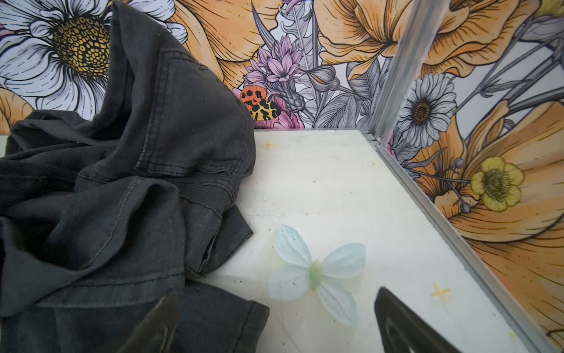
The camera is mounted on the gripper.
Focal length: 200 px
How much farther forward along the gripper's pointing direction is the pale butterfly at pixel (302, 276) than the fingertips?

8.0 cm

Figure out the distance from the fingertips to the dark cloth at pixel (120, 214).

13.2 cm

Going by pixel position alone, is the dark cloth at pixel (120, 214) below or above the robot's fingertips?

Above

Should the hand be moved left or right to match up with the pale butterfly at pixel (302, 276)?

Right

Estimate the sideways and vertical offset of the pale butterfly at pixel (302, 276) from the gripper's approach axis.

Right 2.9 cm, down 8.0 cm

